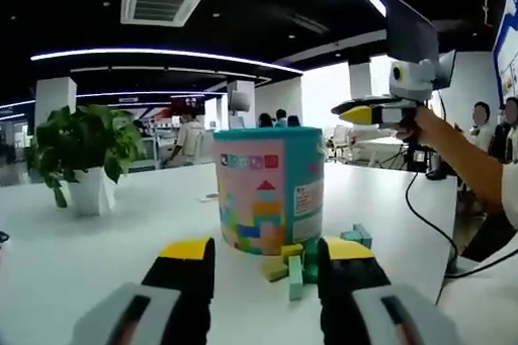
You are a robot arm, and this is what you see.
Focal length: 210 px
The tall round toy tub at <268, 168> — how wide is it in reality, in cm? Around 17.1 centimeters, I'd say.
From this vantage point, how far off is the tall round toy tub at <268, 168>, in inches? It's 11.9 inches away.
